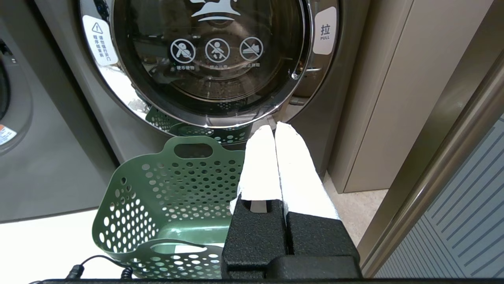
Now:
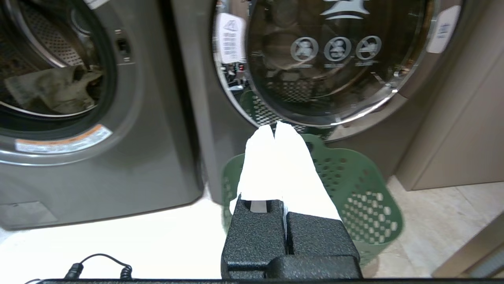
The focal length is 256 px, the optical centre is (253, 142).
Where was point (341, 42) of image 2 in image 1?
[218, 43]
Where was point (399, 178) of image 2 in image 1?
[333, 180]
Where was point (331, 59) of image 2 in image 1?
[214, 61]
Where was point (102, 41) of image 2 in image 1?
out of view
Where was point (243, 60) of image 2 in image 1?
[120, 63]
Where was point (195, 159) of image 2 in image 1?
[114, 159]
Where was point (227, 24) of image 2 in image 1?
[93, 26]
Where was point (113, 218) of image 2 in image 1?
[39, 216]
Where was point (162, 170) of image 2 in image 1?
[77, 170]
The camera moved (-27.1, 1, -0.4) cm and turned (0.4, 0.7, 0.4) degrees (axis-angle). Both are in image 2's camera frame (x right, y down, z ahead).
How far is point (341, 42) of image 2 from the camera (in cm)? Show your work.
In image 1: (218, 43)
Lens distortion: small
Corrected for the turn = (218, 43) rotated by (-0.4, -0.7, -0.4) degrees = (214, 45)
Shift in x = 214 - 341 = -127 px
Pixels from centre = 214 - 253 = -39 px
Depth = (focal length * move right - pixels from centre * move ahead) / shift = (256 * (-27.1) - (-39) * (-0.4)) / (-127) = (-6937.6 - 15.6) / (-127) = -6953.2 / (-127) = 54.7 cm
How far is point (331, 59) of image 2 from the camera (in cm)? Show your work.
In image 1: (214, 61)
Lens distortion: small
Corrected for the turn = (214, 61) rotated by (-0.4, -0.7, -0.4) degrees = (210, 63)
Shift in x = 210 - 331 = -121 px
Pixels from centre = 210 - 253 = -43 px
Depth = (focal length * move right - pixels from centre * move ahead) / shift = (256 * (-27.1) - (-43) * (-0.4)) / (-121) = (-6937.6 - 17.2) / (-121) = -6954.8 / (-121) = 57.5 cm
